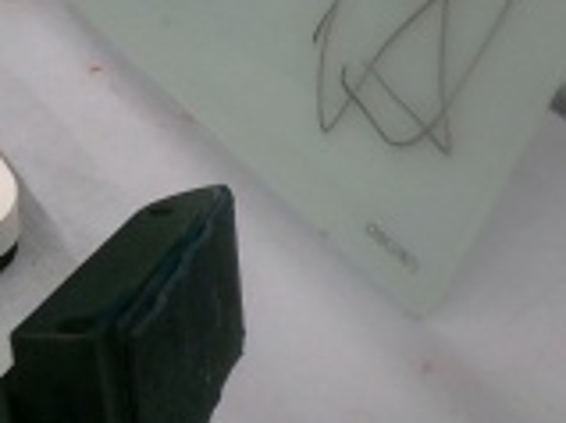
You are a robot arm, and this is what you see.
the board seen at <396, 1> distance from viewpoint: 22.4 cm
estimated depth of pixel <183, 360>: 8.4 cm
